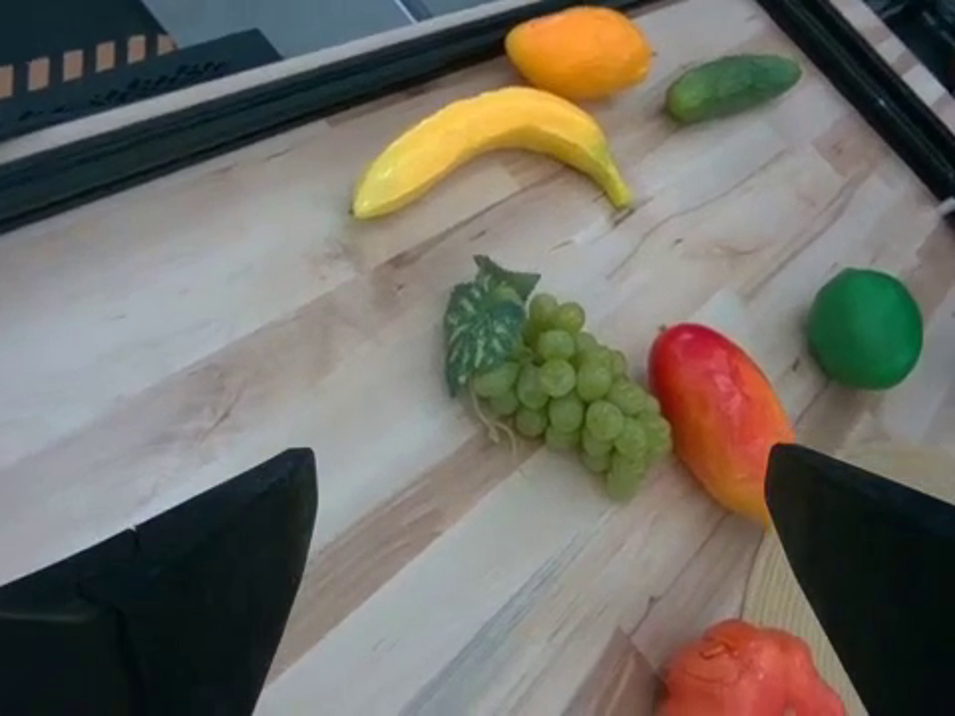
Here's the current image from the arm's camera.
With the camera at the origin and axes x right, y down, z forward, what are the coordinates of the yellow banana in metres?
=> (0.019, -0.152, 0.394)
